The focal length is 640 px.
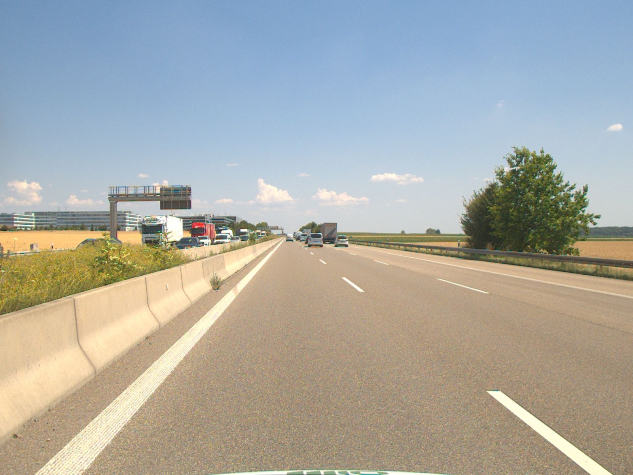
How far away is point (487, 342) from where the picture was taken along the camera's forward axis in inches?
375

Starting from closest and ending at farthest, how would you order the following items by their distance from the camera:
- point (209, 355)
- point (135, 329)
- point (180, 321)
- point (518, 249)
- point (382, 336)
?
point (209, 355) < point (135, 329) < point (382, 336) < point (180, 321) < point (518, 249)

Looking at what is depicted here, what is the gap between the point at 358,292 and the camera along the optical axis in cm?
1749

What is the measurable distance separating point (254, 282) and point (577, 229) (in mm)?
32845

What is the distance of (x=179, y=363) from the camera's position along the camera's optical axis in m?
7.63

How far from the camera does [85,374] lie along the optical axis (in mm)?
6470

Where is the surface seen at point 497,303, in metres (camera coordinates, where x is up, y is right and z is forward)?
(-1.49, 4.25, 15.09)

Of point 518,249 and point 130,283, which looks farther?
point 518,249

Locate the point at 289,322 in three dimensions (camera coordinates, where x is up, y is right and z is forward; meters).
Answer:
(-1.42, -0.48, 11.22)

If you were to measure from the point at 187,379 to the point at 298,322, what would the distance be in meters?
4.64

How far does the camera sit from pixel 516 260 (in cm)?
3906

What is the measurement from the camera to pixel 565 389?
660cm

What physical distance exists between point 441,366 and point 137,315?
14.7 ft

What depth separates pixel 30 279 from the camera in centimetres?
758

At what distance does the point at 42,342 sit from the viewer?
575 centimetres

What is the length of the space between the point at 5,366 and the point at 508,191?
45.7 meters

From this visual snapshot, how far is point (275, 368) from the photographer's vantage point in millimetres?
7366

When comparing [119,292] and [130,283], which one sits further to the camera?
[130,283]

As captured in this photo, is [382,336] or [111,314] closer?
[111,314]

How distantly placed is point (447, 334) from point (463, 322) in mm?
1655

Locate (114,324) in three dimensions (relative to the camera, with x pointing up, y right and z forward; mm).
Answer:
(-1070, -2598, 8178)

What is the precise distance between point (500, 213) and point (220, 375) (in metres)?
42.8

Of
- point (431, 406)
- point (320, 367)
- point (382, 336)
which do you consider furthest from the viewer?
point (382, 336)
